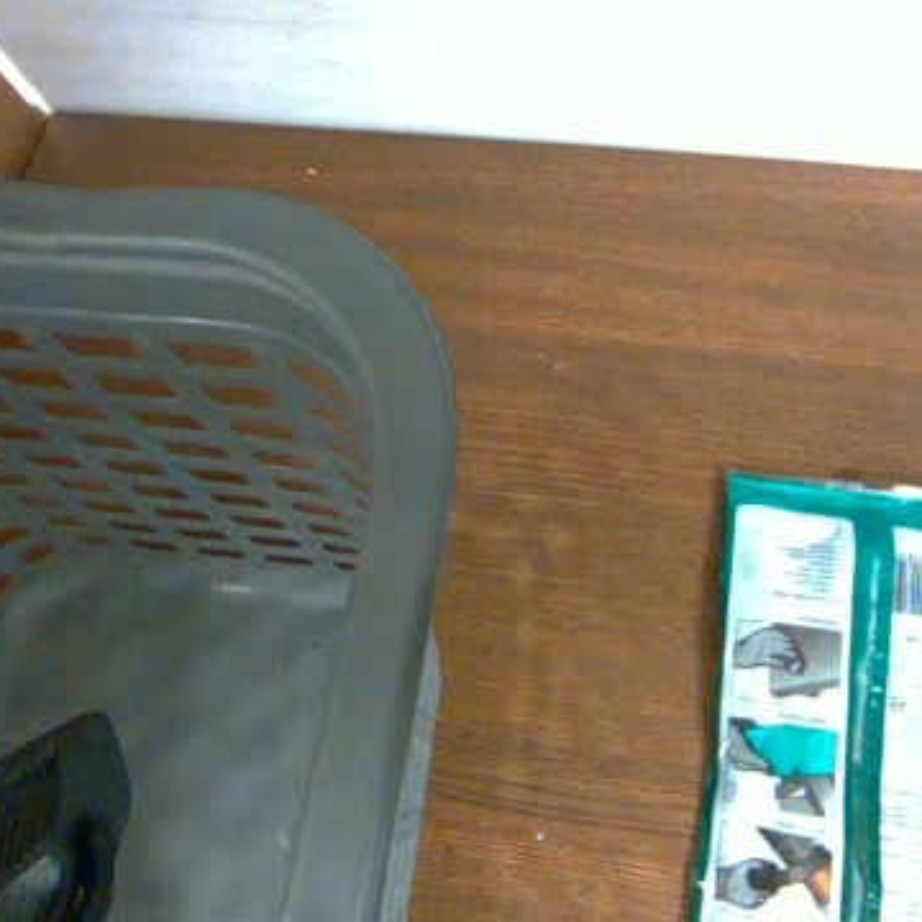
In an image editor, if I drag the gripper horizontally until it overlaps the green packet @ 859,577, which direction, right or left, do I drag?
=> right
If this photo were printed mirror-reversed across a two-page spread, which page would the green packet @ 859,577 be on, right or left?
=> left
